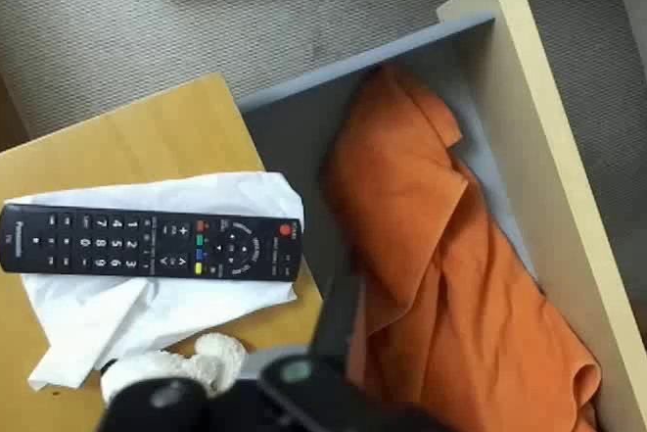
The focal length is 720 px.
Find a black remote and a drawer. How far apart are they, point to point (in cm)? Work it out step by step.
Black remote: pixel (54, 239), depth ≈ 51.2 cm
Drawer: pixel (476, 56), depth ≈ 76.4 cm
Difference in the image plane ≈ 37.3 cm
Depth difference = 76.4 - 51.2 = 25.2 cm
Straight-line distance = √(difference in the image plane² + depth difference²) = √(37.3² + 25.2²) = 45.0 cm
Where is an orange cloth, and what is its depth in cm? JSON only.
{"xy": [472, 352], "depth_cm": 80.1}
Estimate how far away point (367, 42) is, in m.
1.323
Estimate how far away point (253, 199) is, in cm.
55.5
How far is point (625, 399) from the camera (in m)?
0.747
